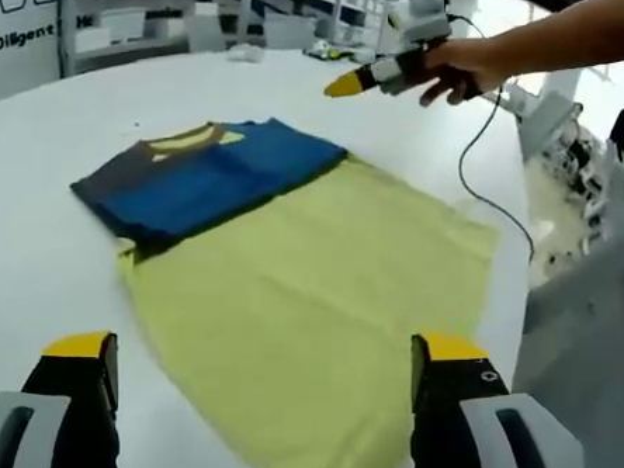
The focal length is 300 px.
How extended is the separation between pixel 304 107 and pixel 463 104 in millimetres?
900

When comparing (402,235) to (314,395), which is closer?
(314,395)

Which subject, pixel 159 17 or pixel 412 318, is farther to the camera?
pixel 159 17

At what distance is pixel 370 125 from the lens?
565 mm

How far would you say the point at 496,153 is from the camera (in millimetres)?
643

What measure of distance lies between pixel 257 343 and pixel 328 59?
4.413 feet

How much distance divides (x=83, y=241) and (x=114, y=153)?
0.558 feet

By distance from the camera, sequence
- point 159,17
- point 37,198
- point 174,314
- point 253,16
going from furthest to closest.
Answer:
point 253,16, point 159,17, point 37,198, point 174,314

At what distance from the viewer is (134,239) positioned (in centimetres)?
21.0

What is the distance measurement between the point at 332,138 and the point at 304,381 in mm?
390

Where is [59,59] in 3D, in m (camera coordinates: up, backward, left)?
(1.335, -1.393, 1.936)

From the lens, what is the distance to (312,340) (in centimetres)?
20.0

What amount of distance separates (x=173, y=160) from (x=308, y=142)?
18.9 cm

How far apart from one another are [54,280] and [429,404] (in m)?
0.260

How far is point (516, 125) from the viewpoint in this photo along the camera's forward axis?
3.729 ft

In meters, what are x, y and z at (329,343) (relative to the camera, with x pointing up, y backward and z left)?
(-0.077, -0.201, -0.014)

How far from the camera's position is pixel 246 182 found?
31.6 cm

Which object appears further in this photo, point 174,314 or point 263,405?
point 174,314

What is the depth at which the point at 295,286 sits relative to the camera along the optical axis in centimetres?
23.3

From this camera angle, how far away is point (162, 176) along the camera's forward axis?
0.296 metres

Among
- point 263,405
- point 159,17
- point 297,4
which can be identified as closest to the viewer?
point 263,405

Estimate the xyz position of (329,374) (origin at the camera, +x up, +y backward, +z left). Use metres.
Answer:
(-0.093, -0.183, -0.014)

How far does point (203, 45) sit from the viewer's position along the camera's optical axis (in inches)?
69.47
